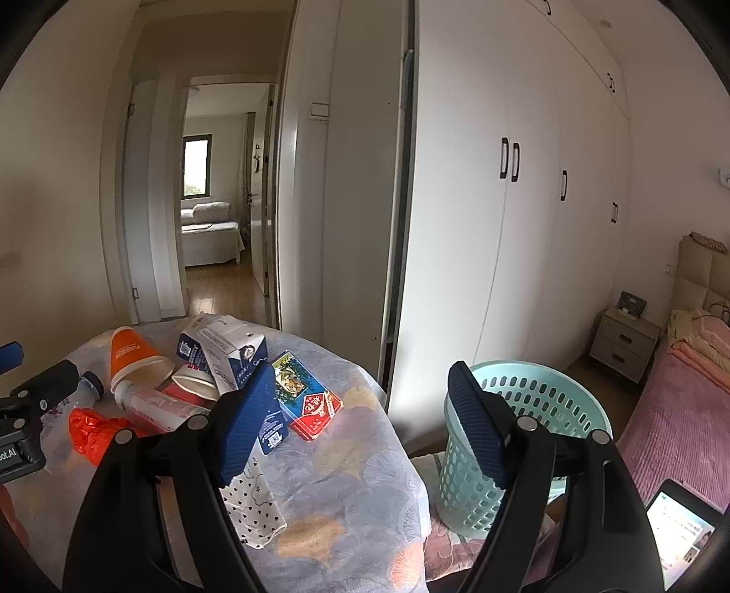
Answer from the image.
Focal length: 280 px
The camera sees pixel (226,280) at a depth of two hundred ninety-five centimetres.
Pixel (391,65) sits fifty-one centimetres from the camera.
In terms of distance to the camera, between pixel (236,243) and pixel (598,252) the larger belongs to pixel (236,243).
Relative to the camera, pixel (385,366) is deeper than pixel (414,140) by twenty-three centimetres.
